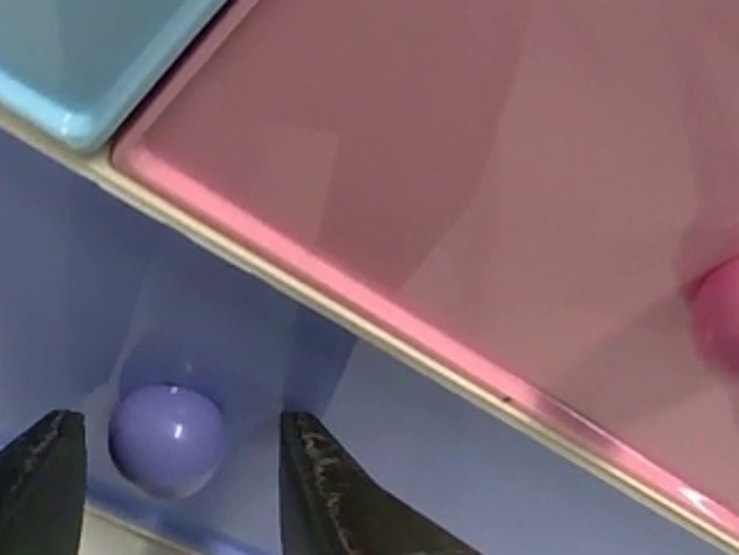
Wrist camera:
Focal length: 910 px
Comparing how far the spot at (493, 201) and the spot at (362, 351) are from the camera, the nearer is the spot at (493, 201).
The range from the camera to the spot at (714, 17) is 86 millimeters.
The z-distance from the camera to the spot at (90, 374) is 136 millimeters.
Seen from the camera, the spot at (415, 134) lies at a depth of 97 millimeters.
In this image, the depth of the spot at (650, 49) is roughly 89 millimeters.
